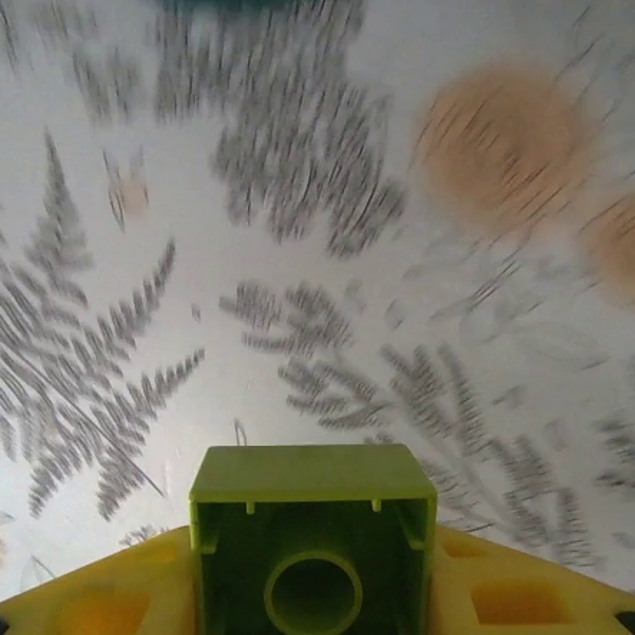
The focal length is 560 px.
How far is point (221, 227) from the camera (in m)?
0.14
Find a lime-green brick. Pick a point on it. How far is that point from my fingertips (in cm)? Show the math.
Where the fingertips would meet: pixel (309, 555), depth ≈ 9.3 cm
Lime-green brick: pixel (313, 535), depth ≈ 7.5 cm
Forward = object depth − fingertip depth = 7.5 − 9.3 = -1.8 cm
Right of the fingertips ≈ 0.0 cm
Down from the fingertips ≈ -1.0 cm
Distance = √(forward² + right² + down²) = √((-1.8)² + 0.0² + (-1.0)²) = 2.1 cm
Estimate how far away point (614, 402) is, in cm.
13.1
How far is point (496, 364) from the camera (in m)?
0.13
